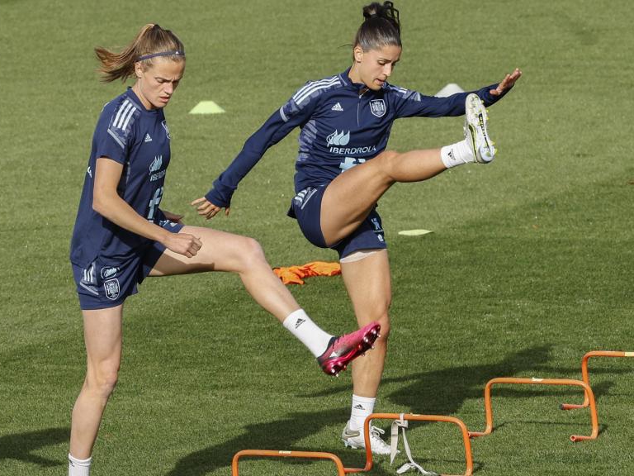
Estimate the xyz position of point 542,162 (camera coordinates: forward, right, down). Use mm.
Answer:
(33455, 2754, -921)

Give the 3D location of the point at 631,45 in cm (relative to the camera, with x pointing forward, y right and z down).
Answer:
(4435, 509, -312)

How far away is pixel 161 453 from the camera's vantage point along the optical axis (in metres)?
16.6

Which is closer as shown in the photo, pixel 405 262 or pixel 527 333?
pixel 527 333

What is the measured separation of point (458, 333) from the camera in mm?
21979

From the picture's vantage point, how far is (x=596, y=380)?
19.3 metres

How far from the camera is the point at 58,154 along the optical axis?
36.0 m

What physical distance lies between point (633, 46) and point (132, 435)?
27.8 meters

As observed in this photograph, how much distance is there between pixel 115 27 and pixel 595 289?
28.0 meters

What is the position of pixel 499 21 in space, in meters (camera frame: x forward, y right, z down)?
(48.14, 3.19, -3.80)

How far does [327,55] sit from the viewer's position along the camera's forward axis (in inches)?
1793

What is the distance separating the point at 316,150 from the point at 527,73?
25.6 m

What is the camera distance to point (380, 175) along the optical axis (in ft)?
49.5

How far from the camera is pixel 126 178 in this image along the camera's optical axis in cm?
1379

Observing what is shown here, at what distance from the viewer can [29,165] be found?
115 feet

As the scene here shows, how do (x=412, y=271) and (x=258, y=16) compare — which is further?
(x=258, y=16)

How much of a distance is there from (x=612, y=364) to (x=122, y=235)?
22.3ft

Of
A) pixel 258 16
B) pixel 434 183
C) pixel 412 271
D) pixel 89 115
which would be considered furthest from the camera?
pixel 258 16

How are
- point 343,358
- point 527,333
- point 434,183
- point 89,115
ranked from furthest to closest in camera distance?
point 89,115 > point 434,183 > point 527,333 > point 343,358

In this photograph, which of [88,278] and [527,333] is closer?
[88,278]

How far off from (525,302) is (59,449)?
288 inches

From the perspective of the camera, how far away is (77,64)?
47022mm

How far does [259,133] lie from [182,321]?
21.4 feet
